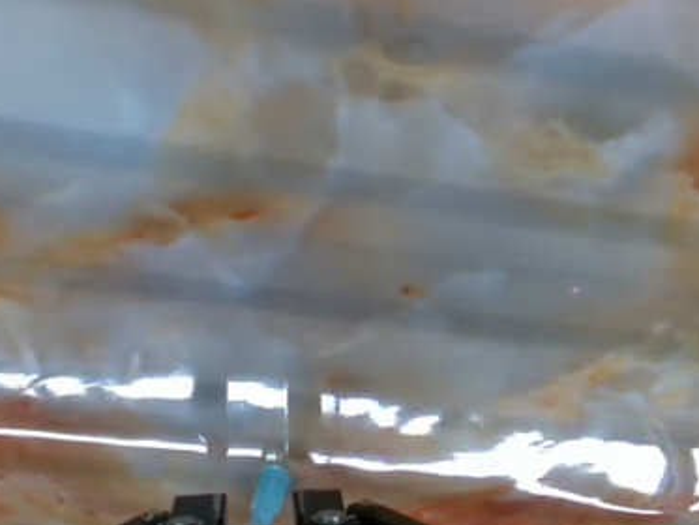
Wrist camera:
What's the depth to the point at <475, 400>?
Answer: The z-distance from the camera to the point at <475, 400> is 27.0 cm.
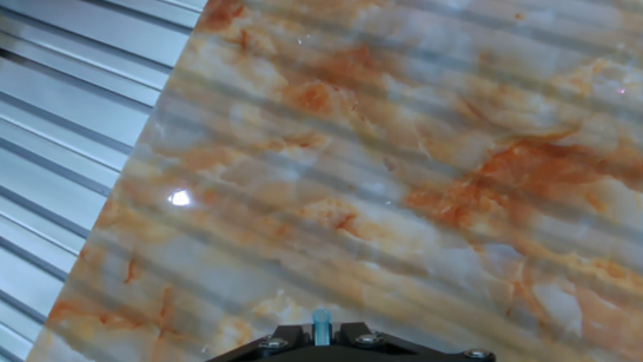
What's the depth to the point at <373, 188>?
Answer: The z-distance from the camera to the point at <373, 188> is 40.9 cm.
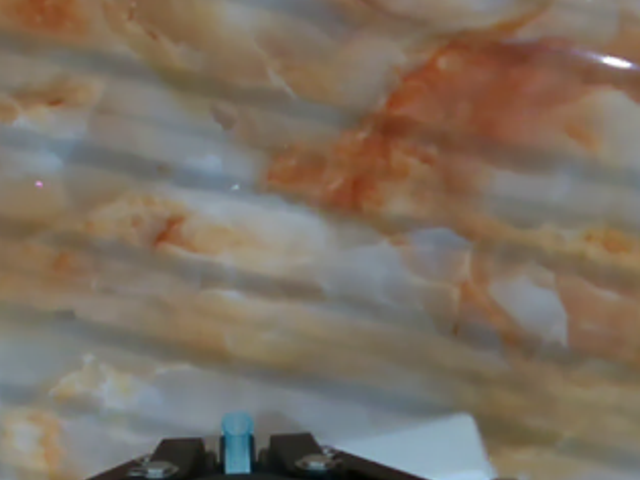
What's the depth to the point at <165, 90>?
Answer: The z-distance from the camera to the point at <165, 90> is 37.9 cm.
